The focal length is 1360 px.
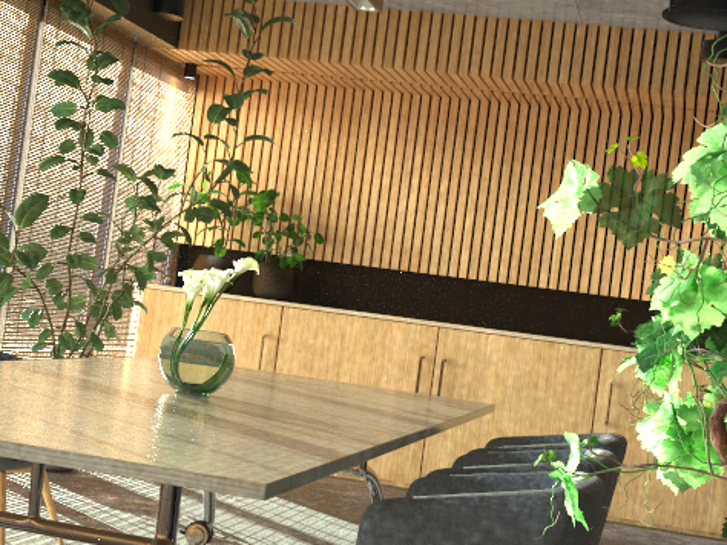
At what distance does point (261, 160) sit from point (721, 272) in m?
9.96

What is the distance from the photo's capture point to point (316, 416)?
193 inches

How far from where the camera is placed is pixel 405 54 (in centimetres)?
993

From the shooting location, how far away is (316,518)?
329 inches

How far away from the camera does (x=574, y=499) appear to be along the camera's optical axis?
193 centimetres

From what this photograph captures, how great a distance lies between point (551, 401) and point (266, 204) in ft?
9.09

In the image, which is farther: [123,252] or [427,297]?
[427,297]

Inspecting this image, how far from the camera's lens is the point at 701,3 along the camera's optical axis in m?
6.98

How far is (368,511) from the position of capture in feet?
12.3

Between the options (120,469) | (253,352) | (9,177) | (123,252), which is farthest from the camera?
(253,352)

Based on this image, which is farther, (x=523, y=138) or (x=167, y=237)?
(x=523, y=138)

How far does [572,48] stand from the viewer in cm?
967

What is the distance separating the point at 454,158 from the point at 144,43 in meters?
2.60

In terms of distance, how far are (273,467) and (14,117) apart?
5660 millimetres

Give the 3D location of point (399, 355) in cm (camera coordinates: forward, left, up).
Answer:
(1031, -27, -63)

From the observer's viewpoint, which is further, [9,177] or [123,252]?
[123,252]

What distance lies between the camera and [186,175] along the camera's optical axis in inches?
451

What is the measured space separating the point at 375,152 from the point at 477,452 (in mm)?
5861

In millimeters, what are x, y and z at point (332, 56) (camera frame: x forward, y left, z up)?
(9989, 232, 1590)

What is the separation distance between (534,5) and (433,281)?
2.72 metres

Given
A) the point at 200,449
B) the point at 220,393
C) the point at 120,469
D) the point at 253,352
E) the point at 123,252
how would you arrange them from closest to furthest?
1. the point at 120,469
2. the point at 200,449
3. the point at 220,393
4. the point at 123,252
5. the point at 253,352

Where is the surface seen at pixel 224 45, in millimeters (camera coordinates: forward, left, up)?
(10181, 1041, 1702)

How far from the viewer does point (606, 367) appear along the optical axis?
32.7ft
